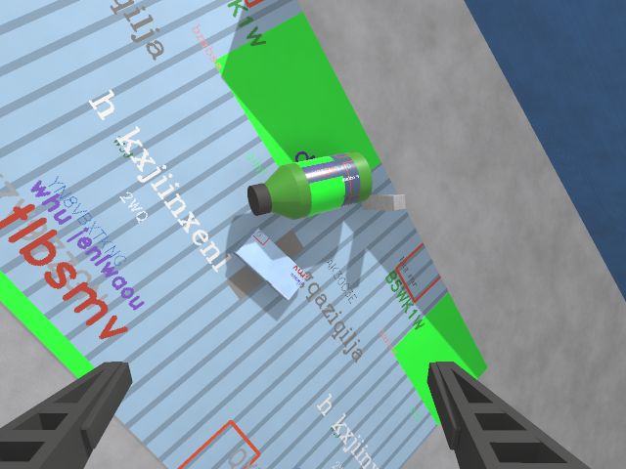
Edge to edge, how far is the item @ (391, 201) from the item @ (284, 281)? 10.6 centimeters.
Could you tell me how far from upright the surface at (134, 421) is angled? 90°.
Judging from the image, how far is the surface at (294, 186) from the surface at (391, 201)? 11.3 centimeters.
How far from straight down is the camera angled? 28°.
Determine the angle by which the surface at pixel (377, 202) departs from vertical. 0°.
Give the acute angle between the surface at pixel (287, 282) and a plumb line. 90°.
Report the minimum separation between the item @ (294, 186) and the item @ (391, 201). 1.9 centimeters.
